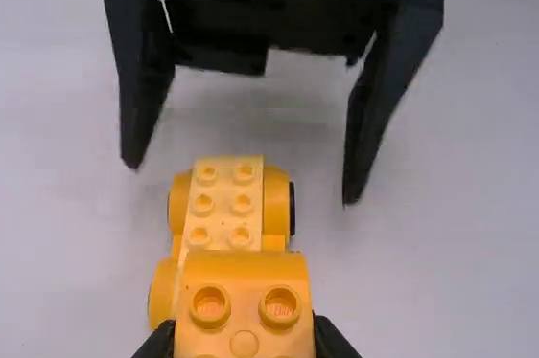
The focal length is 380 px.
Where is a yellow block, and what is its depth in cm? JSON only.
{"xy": [245, 357], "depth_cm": 8.2}
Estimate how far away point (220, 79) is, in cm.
27.1
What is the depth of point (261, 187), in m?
0.17
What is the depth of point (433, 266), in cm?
17.9
